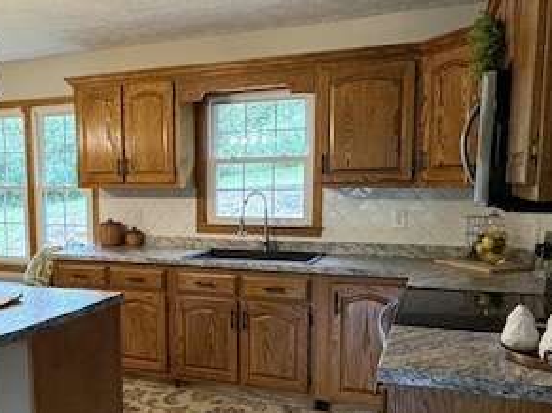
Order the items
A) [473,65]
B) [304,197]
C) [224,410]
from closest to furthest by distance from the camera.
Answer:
[473,65] → [224,410] → [304,197]

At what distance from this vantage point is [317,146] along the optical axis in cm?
377

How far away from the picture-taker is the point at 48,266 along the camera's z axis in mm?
3634

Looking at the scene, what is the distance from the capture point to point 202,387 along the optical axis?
3661 mm

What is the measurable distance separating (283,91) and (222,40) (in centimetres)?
59

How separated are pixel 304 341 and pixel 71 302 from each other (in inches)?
64.4

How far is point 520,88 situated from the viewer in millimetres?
1729

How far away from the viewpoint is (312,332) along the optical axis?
3359mm

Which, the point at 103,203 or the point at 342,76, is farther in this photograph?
the point at 103,203

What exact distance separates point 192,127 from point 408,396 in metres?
2.94

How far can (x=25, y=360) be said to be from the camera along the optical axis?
1.83 m

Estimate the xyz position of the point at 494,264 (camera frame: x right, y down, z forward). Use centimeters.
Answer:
(116, 33, 332)

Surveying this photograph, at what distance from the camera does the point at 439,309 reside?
7.55ft

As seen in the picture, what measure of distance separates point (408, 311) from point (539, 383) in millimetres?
837

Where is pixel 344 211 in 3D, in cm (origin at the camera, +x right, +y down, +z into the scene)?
(43, 5, 393)

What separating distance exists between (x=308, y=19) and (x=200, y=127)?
1.02 metres

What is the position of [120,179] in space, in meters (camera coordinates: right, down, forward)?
(-1.13, -0.19, 3.99)

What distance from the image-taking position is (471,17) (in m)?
3.68

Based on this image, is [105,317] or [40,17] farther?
[40,17]

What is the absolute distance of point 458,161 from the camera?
3367 mm

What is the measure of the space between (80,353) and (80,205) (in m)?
2.62

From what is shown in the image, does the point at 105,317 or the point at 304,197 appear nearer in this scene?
the point at 105,317

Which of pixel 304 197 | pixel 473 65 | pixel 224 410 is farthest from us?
pixel 304 197
